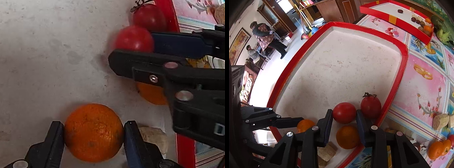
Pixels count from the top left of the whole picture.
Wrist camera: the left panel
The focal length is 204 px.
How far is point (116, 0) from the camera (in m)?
0.176
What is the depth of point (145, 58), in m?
0.116
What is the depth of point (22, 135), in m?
0.120
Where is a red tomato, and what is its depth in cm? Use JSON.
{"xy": [133, 38], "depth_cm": 13.5}
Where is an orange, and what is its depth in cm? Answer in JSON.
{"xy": [93, 133], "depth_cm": 10.6}
